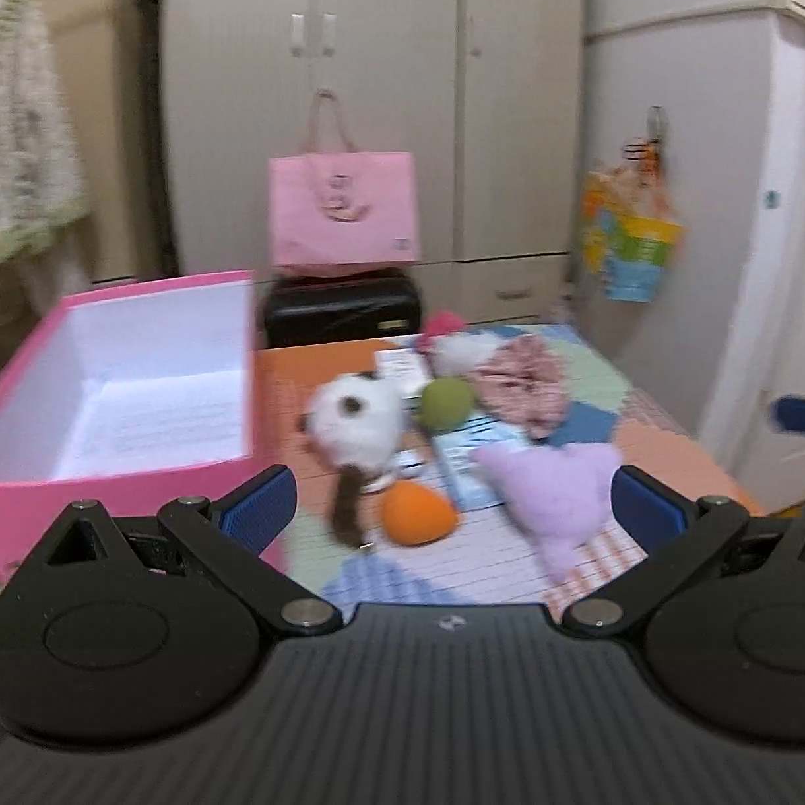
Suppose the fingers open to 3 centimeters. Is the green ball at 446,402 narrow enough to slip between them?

no

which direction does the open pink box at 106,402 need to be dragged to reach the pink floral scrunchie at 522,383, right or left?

right

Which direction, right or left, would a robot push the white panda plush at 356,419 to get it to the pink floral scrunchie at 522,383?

right

